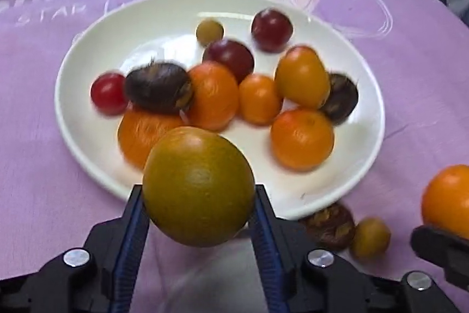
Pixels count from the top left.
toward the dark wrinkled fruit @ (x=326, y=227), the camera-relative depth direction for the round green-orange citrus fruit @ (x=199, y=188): farther
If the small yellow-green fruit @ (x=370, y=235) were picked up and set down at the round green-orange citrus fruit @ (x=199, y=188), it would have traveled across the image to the left.
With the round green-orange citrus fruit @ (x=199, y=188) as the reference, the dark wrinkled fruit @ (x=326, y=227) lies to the right in the picture.
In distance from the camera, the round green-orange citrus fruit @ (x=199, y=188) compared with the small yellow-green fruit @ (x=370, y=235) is closer.
